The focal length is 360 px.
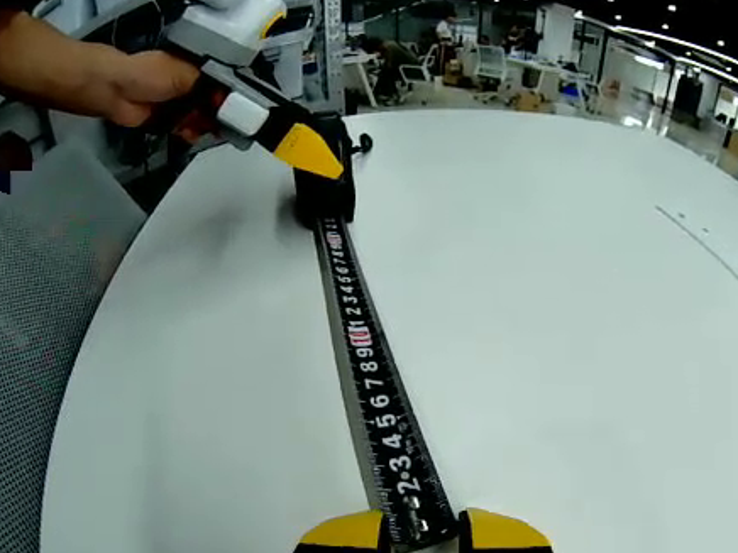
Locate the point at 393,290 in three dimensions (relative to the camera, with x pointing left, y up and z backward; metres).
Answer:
(-0.015, -0.008, -0.214)

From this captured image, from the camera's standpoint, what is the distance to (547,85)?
3.648m

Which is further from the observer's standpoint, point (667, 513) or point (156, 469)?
point (156, 469)

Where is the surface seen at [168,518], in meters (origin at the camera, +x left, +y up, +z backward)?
(0.094, -0.098, -0.112)

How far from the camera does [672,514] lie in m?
0.086

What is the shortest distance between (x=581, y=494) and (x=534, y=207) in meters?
0.250

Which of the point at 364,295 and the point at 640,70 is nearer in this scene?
the point at 364,295

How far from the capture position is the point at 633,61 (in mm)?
3388

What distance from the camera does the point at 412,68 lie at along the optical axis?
348.3cm

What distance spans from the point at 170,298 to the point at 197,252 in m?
0.056

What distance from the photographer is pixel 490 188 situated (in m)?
0.323

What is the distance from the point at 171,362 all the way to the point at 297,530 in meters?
0.123

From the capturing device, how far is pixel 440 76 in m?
4.273

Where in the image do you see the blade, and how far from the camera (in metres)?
(373, 393), 0.143 metres

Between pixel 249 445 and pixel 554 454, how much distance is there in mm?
135

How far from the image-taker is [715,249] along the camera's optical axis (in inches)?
9.81

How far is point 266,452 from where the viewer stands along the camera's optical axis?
13.8 cm

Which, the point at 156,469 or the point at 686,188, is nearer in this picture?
the point at 156,469
